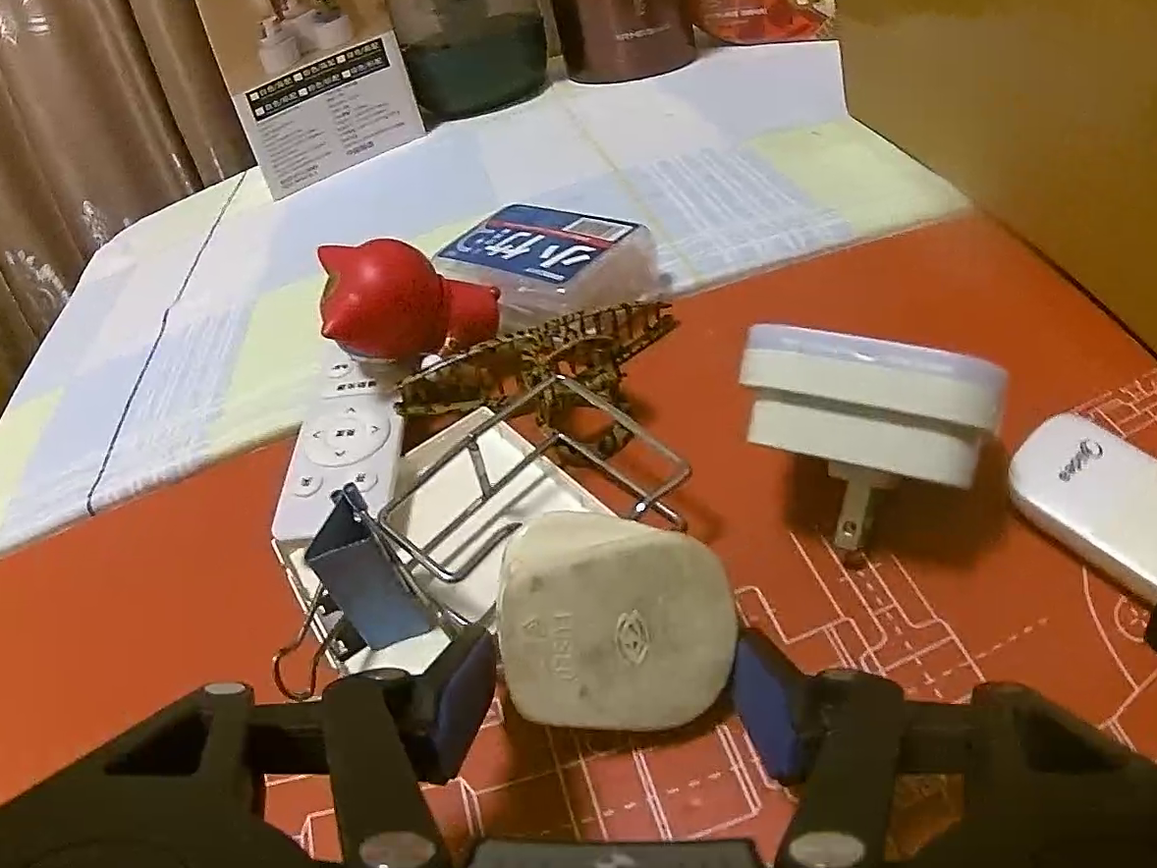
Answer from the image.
Looking from the camera, should the label 'the white night-light adapter is on the left of the white Midea remote' be rejected? Answer: No.
If the robot turns its camera a little to the left, does the white Midea remote move toward the middle of the view? Answer: No.
To get the white night-light adapter sharp after focusing on the tissue pack, would the focus have to move closer in? Answer: Yes.
To grab the off-white chunky plug from the side while staying clear of the blue binder clip, approach from its right or left side, camera's view? Answer: Right.
In a horizontally flipped copy of this photo, which side of the off-white chunky plug would the blue binder clip be on: left or right? Answer: Right.
Would the white night-light adapter lead if the tissue pack and the white night-light adapter got reeled in toward the camera together? Answer: Yes.
